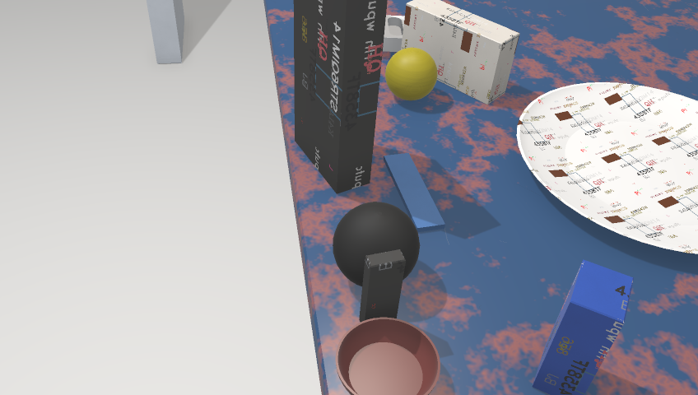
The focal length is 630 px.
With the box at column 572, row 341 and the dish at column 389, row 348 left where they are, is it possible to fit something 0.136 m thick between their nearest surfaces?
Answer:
No.
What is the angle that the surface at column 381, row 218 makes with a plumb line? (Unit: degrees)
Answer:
82°.
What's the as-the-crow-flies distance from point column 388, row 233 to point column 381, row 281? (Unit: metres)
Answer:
0.039 m.
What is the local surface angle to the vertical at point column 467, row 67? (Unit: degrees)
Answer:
0°.
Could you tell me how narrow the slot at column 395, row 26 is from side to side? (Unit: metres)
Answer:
0.018 m.
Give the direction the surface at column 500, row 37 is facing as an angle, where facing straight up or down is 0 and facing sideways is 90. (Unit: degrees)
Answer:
1°.
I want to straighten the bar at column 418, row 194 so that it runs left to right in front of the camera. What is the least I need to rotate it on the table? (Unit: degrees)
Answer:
76°.
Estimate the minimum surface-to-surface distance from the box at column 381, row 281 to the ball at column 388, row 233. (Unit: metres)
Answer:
0.007 m.
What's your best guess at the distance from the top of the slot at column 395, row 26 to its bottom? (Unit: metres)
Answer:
0.011 m.
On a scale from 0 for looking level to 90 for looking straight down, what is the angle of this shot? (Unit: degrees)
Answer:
42°.
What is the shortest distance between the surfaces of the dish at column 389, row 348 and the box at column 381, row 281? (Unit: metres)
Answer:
0.005 m.
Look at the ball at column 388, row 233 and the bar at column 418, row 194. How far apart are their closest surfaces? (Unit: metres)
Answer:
0.036 m.
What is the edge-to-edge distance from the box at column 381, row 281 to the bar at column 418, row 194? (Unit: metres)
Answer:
0.092 m.
